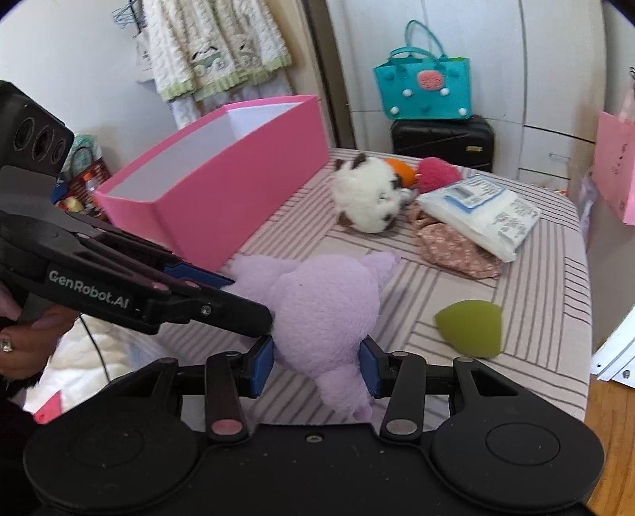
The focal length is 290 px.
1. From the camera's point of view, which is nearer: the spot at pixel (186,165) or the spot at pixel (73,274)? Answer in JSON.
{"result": "spot at pixel (73,274)"}
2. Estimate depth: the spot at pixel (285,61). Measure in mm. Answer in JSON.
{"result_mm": 977}
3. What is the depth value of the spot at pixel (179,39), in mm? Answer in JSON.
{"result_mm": 695}
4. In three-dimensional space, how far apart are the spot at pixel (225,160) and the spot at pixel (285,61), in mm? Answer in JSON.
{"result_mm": 1039}
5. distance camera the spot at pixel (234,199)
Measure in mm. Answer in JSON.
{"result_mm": 304}
